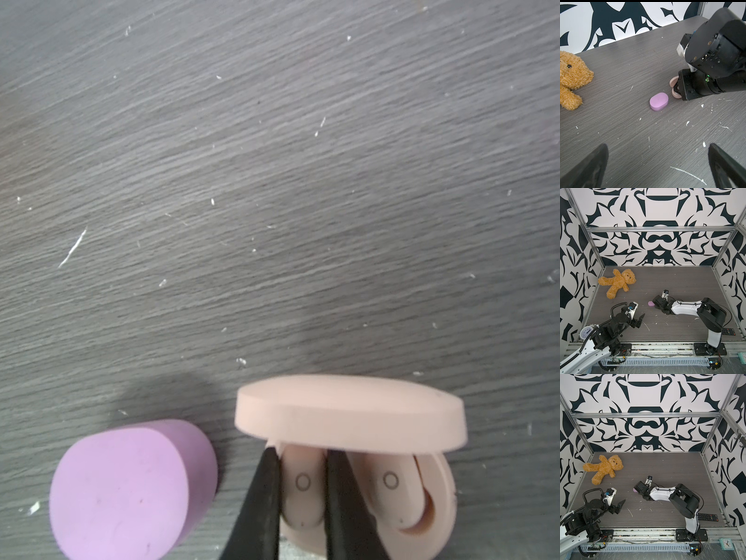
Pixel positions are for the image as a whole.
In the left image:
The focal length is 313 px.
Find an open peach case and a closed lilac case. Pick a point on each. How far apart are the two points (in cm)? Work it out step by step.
Open peach case: pixel (440, 495), depth ≈ 8.9 cm
Closed lilac case: pixel (132, 488), depth ≈ 10.6 cm
Offset across the image ≈ 9.7 cm
Depth offset = 10.6 − 8.9 = 1.7 cm
Straight-line distance = √(offset across the image² + depth offset²) = √(9.7² + 1.7²) = 9.8 cm
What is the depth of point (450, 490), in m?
0.090
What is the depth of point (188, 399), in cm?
13.4
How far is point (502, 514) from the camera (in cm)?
9.9
